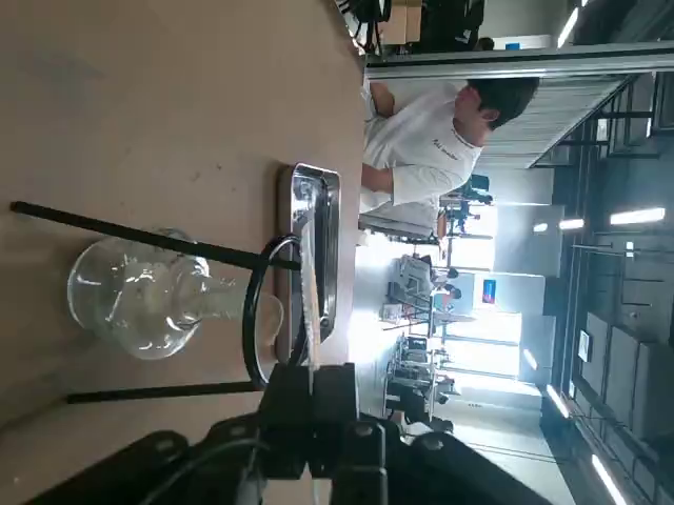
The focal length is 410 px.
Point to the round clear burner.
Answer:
(142, 296)

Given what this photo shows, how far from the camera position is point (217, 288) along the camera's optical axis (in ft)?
0.758

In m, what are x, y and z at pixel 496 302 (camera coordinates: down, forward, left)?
(0.648, 5.755, -2.212)

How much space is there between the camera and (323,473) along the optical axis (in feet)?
0.373

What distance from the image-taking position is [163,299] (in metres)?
0.225

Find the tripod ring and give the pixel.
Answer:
(261, 309)

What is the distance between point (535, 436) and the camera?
558.2cm

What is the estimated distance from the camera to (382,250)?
5513mm

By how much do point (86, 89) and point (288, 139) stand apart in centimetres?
29.2

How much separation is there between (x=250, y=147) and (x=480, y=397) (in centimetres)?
620.0

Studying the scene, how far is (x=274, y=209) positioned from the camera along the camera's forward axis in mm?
484

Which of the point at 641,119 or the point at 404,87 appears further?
the point at 641,119

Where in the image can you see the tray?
(317, 242)

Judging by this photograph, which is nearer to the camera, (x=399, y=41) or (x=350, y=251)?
(x=350, y=251)

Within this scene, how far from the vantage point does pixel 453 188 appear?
1481 mm

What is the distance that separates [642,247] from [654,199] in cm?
56.4

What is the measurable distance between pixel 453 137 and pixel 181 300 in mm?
1366

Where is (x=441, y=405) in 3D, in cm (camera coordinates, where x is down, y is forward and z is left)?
(220.0, 599.4, -149.8)

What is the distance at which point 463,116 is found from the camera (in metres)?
1.384

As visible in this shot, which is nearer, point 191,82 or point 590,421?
point 191,82

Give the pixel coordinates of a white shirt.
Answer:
(427, 147)

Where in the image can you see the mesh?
[306,285]
